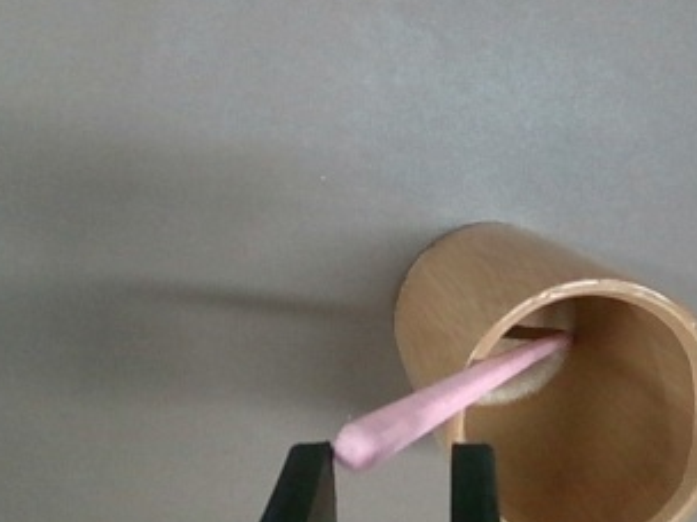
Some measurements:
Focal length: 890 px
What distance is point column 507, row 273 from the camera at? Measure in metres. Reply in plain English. The range from the camera to point column 507, row 273 is 0.262 metres.
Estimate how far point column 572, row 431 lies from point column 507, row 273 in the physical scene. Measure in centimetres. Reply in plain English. Taking depth into account, point column 507, row 273 and point column 572, row 431 are 7.4 centimetres apart.
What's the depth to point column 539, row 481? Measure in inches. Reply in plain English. The estimated depth of point column 539, row 481 from the camera is 11.3 inches.
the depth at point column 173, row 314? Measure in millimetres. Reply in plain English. Seen from the camera, point column 173, row 314 lies at a depth of 349 millimetres.
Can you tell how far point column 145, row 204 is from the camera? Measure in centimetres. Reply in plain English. Point column 145, row 204 has a depth from the camera of 34.2 centimetres.
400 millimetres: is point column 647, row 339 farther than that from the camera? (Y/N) N.
